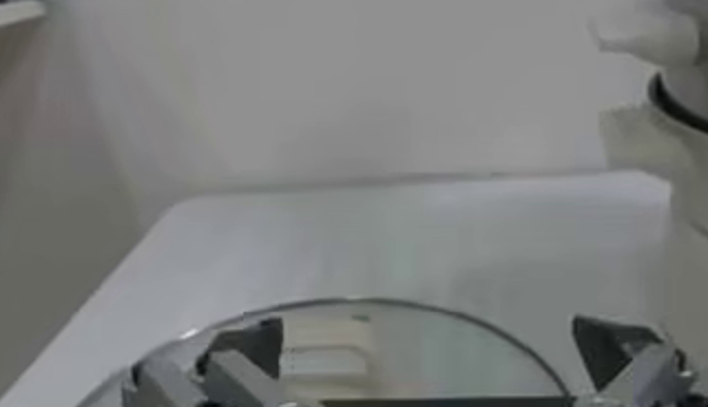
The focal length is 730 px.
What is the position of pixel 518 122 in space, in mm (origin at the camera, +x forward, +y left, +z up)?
(690, -159, 78)

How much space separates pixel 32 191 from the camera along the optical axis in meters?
0.78

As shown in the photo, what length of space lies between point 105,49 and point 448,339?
0.46m

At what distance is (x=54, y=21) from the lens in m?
0.70

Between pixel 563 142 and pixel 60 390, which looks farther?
pixel 563 142

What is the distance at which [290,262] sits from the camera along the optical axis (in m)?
0.59

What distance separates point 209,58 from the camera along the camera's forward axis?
70.2 cm

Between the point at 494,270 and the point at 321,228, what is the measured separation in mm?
171

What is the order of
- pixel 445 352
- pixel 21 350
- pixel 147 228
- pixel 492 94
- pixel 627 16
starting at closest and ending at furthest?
pixel 627 16
pixel 445 352
pixel 492 94
pixel 147 228
pixel 21 350

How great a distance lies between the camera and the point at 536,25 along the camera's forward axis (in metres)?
0.65

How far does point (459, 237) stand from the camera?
59.5 cm

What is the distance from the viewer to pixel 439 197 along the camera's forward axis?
679 millimetres

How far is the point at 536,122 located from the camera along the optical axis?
27.06 inches

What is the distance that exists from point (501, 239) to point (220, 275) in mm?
224

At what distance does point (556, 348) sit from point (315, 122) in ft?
1.17

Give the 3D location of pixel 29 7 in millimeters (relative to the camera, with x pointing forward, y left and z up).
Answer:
(668, 296, 179)

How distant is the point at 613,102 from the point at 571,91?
0.135ft

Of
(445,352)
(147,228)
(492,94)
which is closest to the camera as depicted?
(445,352)

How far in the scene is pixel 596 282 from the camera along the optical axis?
0.51m

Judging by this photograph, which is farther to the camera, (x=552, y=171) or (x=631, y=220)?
(x=552, y=171)

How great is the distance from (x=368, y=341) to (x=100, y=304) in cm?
28.6

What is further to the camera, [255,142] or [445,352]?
[255,142]

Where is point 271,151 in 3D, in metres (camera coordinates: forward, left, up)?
(0.730, 0.082, 0.053)
